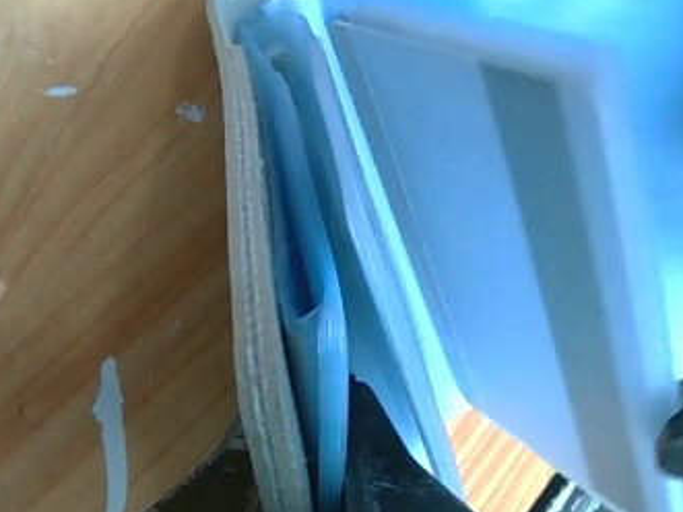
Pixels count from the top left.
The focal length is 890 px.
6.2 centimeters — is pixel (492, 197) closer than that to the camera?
no
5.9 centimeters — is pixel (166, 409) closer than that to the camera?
no
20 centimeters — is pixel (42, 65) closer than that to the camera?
yes
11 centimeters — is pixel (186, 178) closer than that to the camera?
no
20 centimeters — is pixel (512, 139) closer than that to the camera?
yes
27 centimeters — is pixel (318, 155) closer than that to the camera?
yes
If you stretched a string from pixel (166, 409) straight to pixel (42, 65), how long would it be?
5.6 centimeters
